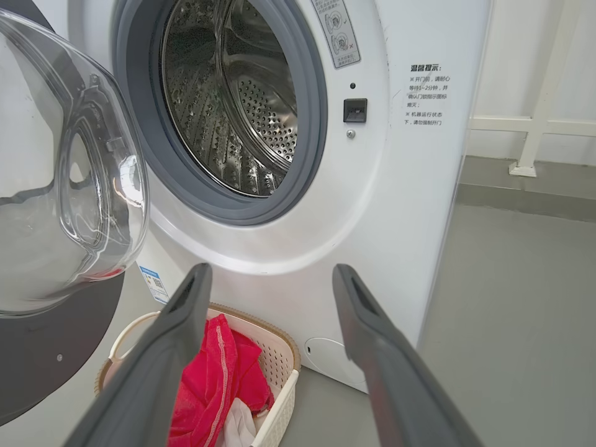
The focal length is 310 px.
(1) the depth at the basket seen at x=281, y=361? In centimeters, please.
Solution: about 49.2 cm
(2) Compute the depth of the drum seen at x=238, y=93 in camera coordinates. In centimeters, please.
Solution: about 68.3 cm
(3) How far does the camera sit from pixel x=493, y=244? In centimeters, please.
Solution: about 86.2 cm
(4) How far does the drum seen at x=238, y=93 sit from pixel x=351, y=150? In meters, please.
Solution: about 0.458 m
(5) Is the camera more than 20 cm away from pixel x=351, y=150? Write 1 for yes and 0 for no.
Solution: 1
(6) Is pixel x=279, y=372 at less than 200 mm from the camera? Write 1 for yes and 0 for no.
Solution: 0
